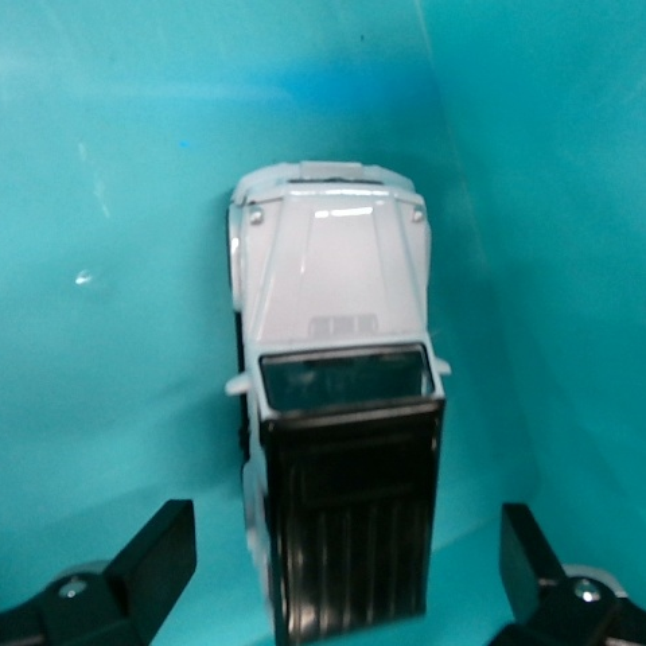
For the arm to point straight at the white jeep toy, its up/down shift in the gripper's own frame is 4.8 centimeters up.
